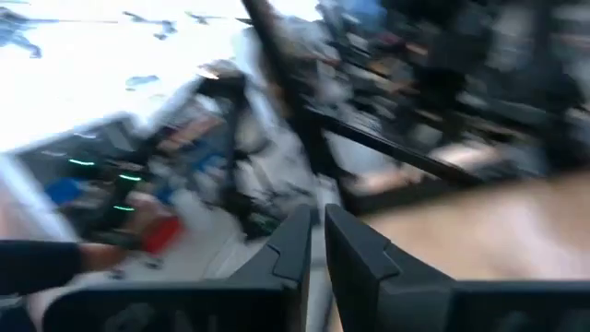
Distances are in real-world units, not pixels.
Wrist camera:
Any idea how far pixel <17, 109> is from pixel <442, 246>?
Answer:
About 3.457 m apart.
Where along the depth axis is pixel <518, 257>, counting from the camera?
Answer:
Around 0.359 m.
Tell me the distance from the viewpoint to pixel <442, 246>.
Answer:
Close to 0.433 m.
